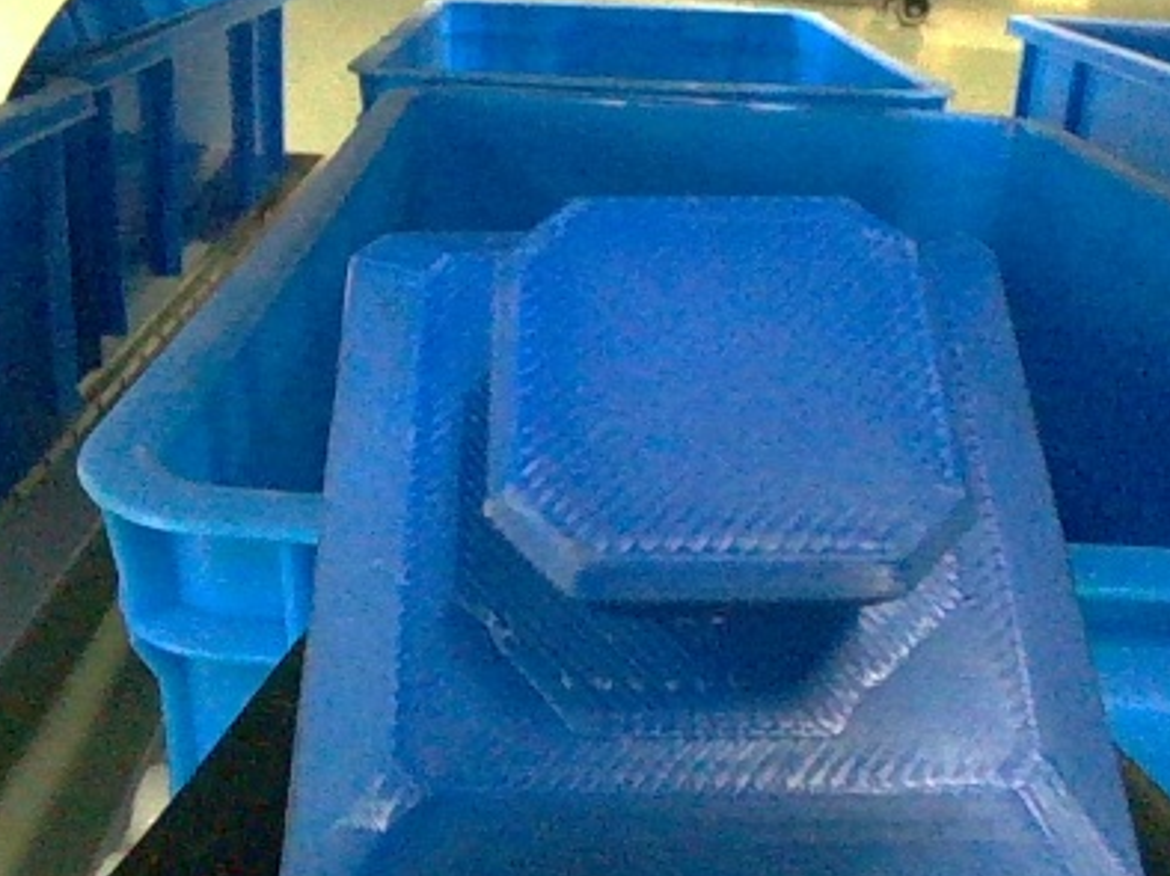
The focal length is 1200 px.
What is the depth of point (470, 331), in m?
0.071
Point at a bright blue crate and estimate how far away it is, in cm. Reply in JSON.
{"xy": [669, 51], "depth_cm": 100.7}
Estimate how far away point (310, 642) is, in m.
0.064
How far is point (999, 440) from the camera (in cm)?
7.0
